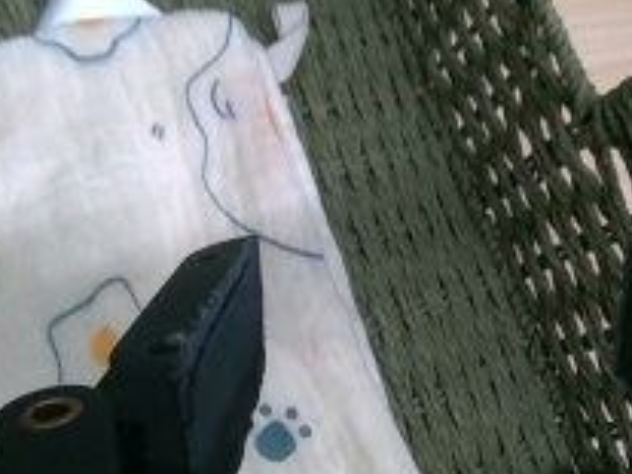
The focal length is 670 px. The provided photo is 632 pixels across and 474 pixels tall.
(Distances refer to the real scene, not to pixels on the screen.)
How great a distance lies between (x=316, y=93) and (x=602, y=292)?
11.1cm

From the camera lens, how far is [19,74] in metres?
0.18

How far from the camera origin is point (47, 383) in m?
0.16

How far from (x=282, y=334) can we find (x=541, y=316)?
0.292 ft

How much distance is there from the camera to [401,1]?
23.5cm

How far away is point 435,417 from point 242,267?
5.16 inches

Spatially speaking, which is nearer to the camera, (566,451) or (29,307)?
(29,307)

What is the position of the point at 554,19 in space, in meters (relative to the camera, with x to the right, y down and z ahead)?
(0.064, -0.058, 0.173)

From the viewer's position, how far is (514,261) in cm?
21.8

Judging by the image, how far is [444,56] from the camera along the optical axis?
0.722 ft

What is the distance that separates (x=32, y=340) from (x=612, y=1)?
0.891ft

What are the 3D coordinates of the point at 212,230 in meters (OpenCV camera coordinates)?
(-0.027, -0.002, 0.183)

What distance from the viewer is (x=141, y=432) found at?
71mm

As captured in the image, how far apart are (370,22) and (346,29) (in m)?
0.01

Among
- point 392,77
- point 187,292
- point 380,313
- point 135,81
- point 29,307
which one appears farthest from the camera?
point 392,77

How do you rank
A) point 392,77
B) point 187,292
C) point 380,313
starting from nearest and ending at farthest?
point 187,292
point 380,313
point 392,77

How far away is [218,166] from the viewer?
188mm

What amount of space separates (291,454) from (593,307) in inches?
3.78

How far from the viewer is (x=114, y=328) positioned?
0.547 feet

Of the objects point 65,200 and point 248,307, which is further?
point 65,200

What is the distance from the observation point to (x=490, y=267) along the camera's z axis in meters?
0.22

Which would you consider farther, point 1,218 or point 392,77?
point 392,77

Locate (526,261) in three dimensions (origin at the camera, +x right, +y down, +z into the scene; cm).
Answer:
(6.9, 0.8, 21.1)
